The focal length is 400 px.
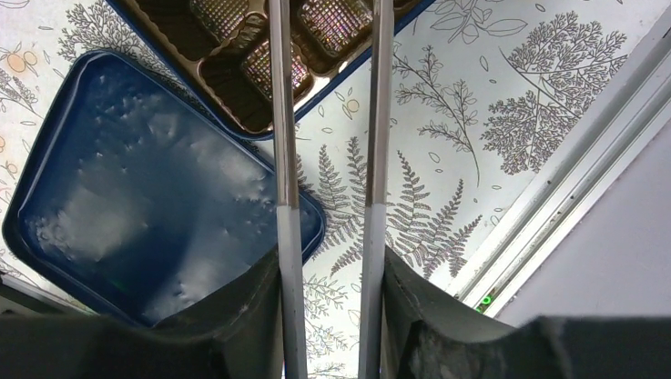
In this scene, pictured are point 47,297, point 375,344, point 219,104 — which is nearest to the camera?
point 375,344

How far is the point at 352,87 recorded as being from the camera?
0.761 ft

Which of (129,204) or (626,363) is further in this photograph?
(129,204)

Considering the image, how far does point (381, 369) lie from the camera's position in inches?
4.60

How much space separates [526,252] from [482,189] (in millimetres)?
79

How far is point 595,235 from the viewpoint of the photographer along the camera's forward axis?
11.15 inches

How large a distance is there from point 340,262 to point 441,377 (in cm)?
22.3

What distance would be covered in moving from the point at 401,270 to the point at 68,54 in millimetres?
249

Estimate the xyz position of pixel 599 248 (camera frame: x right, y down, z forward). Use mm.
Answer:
(195, 44, 287)

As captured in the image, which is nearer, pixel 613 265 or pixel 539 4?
pixel 539 4

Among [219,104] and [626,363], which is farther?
[219,104]

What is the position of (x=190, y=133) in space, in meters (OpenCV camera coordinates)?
(-0.092, -0.036, 0.251)

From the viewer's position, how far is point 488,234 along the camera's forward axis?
25.8 cm

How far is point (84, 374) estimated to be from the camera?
0.107ft

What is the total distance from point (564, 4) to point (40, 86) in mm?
313

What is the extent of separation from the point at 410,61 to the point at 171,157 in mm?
162

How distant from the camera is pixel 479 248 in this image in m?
0.26

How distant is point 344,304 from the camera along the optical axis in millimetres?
288

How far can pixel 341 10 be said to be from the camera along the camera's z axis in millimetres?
215

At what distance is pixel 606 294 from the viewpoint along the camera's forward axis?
0.982ft

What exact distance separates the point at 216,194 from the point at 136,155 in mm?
58

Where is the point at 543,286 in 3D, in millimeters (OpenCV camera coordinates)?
(161, 76, 302)

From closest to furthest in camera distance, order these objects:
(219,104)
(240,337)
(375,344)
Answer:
1. (240,337)
2. (375,344)
3. (219,104)
